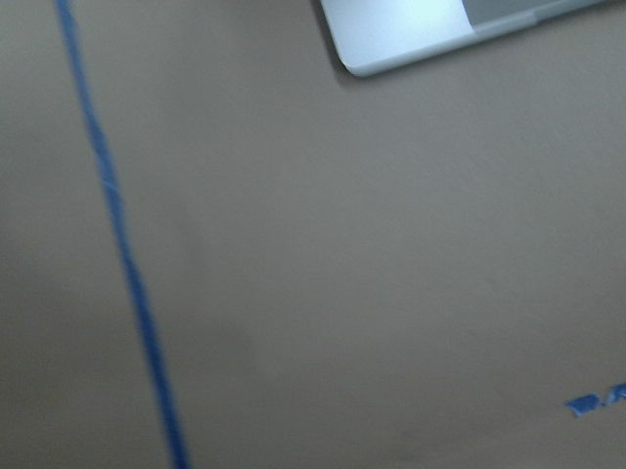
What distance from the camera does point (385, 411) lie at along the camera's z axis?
0.284 m

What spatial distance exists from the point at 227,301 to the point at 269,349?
40mm

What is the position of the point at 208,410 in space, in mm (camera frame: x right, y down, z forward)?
(-65, 108, 282)

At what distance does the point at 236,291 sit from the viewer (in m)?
0.285

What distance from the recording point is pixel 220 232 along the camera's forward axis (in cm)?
28.7

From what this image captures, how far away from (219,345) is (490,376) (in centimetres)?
17.1

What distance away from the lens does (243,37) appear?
29.2cm

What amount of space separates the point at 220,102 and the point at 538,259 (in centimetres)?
22.6

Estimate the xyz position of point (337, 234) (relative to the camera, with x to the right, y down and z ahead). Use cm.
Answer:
(1.5, -0.2, 28.8)

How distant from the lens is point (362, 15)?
29.3cm

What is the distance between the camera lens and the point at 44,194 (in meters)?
0.286

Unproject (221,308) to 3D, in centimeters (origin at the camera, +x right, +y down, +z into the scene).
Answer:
(-5.7, 4.5, 28.5)

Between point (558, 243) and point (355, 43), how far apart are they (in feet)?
0.600

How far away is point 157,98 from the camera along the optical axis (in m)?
0.290

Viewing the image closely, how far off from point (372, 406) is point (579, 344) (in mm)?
138

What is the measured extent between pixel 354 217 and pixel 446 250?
0.204ft

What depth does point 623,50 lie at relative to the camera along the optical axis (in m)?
0.296

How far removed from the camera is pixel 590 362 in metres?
0.288
